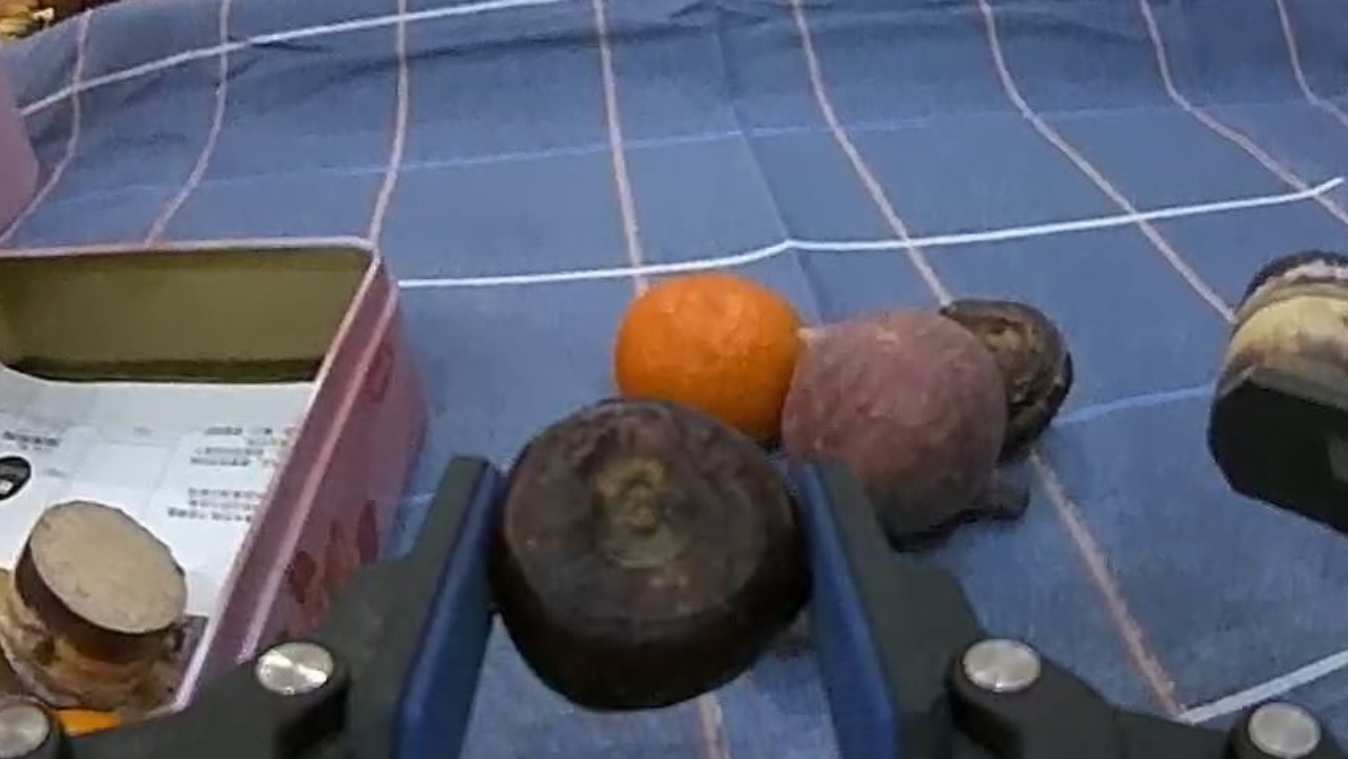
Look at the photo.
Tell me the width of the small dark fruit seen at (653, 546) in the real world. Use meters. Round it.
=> 0.04 meters wide.
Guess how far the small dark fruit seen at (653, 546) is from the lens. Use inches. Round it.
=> 4 inches from the camera.
